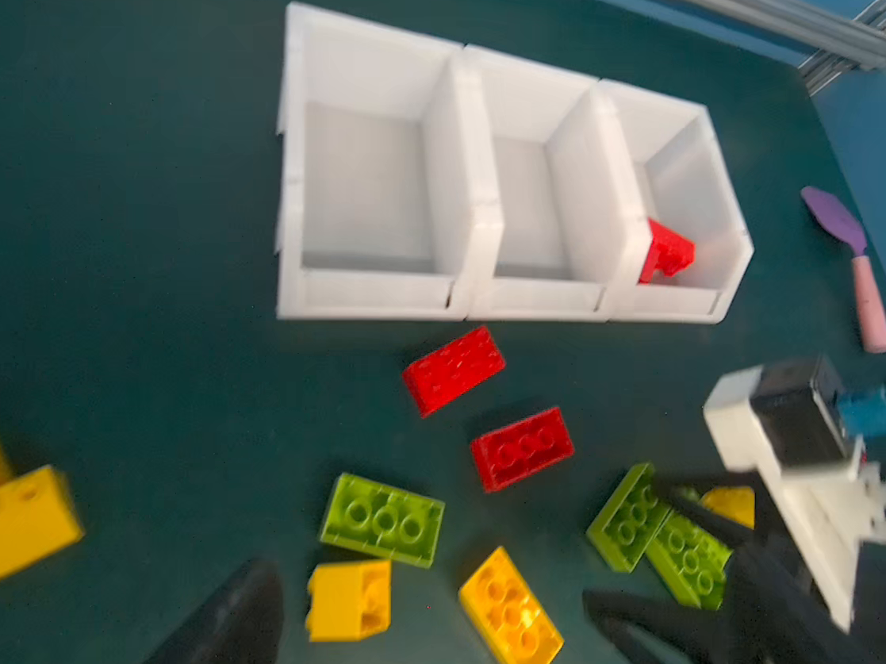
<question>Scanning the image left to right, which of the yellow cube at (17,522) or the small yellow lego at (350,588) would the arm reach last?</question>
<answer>the small yellow lego</answer>
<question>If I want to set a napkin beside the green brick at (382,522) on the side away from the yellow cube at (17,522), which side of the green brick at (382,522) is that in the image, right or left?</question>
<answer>right</answer>
